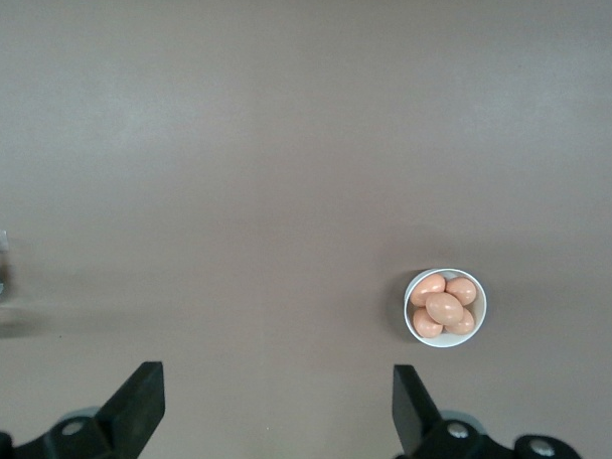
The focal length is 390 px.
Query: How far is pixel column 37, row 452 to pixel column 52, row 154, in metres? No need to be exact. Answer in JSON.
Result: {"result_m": 0.57}
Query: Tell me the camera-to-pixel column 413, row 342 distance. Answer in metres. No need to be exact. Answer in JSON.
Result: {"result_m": 0.61}
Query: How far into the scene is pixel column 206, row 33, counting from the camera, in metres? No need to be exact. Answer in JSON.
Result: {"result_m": 0.53}
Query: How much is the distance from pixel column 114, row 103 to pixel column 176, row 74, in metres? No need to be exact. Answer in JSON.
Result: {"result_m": 0.10}
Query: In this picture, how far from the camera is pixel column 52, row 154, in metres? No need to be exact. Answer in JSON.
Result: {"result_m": 0.56}
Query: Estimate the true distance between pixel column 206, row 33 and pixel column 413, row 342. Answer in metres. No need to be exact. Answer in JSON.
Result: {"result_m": 0.55}
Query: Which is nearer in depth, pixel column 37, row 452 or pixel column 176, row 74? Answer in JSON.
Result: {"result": "pixel column 37, row 452"}
